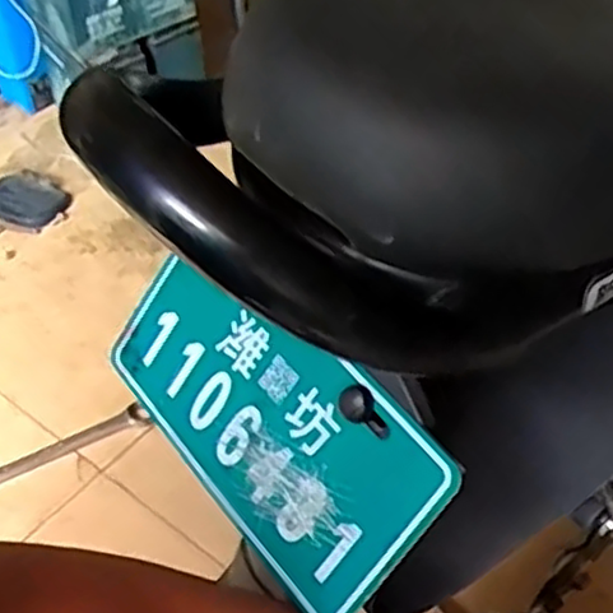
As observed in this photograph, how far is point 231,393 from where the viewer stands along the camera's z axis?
38.6 centimetres

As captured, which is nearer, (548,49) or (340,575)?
(548,49)

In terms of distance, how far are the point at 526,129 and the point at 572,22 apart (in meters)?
0.066

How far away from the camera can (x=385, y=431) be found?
1.109ft

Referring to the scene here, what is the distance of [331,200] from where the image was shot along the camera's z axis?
272 mm

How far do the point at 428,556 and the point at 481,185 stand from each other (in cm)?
18.4

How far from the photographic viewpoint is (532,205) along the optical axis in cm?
27.3

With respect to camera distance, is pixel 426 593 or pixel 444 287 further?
pixel 426 593

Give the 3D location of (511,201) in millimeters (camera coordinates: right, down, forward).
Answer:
(64, -32, 271)

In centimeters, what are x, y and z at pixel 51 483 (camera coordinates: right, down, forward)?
(-27.2, 19.0, 90.2)

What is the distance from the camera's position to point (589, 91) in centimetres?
28.2

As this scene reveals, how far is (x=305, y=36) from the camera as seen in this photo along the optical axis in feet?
0.912

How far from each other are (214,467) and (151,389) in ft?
0.197

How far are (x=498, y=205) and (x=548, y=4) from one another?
0.091 m

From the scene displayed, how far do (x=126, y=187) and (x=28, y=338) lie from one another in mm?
819

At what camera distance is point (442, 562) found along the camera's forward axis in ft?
1.241

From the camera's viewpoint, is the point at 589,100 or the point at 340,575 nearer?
the point at 589,100

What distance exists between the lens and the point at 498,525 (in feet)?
1.251

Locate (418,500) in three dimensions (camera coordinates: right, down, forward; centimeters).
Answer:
(4.3, 7.4, 32.0)

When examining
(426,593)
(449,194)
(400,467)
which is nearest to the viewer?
(449,194)

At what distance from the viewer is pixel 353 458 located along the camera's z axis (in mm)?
345

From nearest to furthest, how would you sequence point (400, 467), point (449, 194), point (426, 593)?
1. point (449, 194)
2. point (400, 467)
3. point (426, 593)

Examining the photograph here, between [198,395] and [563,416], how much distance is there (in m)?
0.169
